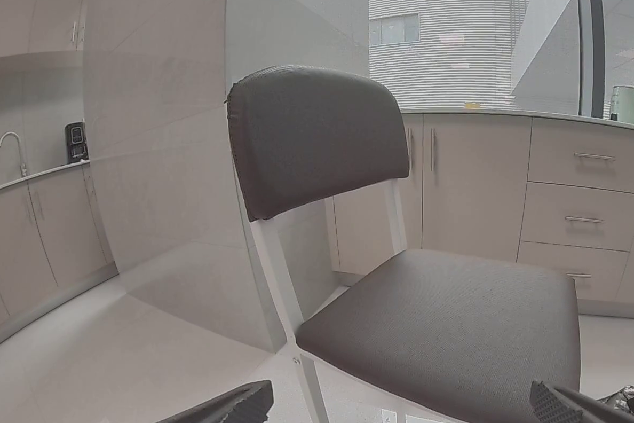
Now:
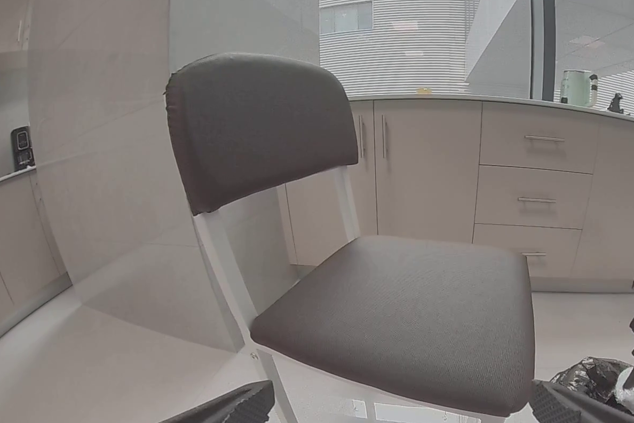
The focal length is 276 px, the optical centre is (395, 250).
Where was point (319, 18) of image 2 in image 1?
[369, 31]
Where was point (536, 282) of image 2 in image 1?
[584, 304]
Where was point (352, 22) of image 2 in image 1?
[398, 34]
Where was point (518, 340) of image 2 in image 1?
[563, 365]
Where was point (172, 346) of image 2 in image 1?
[212, 341]
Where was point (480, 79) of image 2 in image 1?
[527, 93]
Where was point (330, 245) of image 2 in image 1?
[377, 256]
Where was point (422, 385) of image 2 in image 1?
[465, 404]
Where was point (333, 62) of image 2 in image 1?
[382, 74]
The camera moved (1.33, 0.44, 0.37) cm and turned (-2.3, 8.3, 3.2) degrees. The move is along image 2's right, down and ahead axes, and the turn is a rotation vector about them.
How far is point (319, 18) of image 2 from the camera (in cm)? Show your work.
Same point in image 1: (369, 31)
Lens distortion: too large to triangulate
Depth ≈ 117.1 cm
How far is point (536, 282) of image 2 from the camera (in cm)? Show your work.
Same point in image 1: (584, 304)
Lens distortion: too large to triangulate
Depth ≈ 115.8 cm
